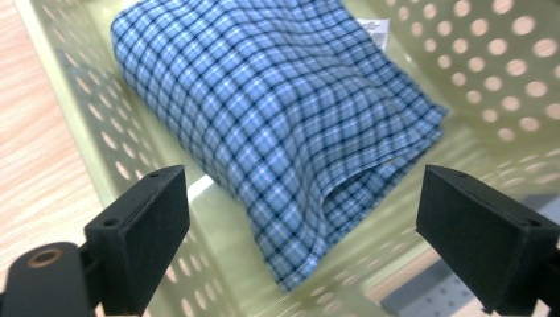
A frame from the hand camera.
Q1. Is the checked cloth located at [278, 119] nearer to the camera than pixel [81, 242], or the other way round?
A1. I'd say the checked cloth located at [278, 119].

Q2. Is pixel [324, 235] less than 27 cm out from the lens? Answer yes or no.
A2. Yes.

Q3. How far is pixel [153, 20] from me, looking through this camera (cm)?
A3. Pixel [153, 20] sits about 16.3 cm away.

